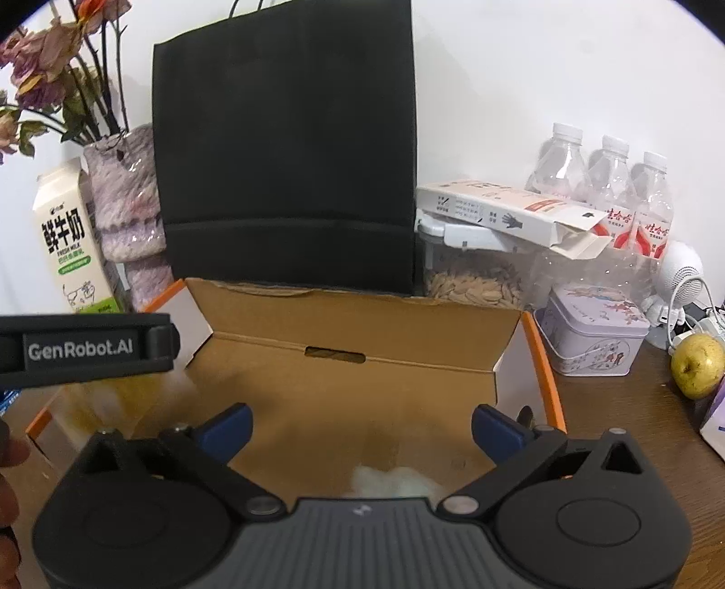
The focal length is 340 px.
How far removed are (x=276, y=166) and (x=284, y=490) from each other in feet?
0.799

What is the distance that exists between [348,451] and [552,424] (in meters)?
0.139

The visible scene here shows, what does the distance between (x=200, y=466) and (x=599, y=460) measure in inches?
3.72

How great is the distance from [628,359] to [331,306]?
11.75 inches

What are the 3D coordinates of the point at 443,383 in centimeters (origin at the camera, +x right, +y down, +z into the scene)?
(6.9, 4.9, 28.1)

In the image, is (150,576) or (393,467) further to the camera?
(393,467)

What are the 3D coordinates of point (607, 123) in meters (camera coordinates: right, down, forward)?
(0.269, -0.223, 0.245)

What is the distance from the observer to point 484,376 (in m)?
0.283

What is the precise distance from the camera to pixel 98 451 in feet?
0.205

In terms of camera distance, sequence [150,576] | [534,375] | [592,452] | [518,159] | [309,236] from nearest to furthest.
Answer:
1. [150,576]
2. [592,452]
3. [534,375]
4. [309,236]
5. [518,159]

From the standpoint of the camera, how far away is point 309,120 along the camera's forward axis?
0.218 m

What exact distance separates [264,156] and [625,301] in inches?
14.69

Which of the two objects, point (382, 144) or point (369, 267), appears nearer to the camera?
point (382, 144)

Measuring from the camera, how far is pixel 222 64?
0.199m

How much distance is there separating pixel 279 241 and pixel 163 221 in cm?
13.7

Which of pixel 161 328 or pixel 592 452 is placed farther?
pixel 161 328

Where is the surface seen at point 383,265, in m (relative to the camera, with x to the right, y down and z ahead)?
(0.017, -0.050, 0.272)

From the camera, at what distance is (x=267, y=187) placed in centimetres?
25.6

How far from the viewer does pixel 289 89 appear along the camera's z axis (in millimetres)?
206

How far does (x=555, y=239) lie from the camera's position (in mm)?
205

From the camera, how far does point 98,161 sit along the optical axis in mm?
237

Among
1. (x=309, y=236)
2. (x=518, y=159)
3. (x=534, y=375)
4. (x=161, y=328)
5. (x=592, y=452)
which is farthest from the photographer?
(x=518, y=159)

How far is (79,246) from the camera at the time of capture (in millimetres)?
282
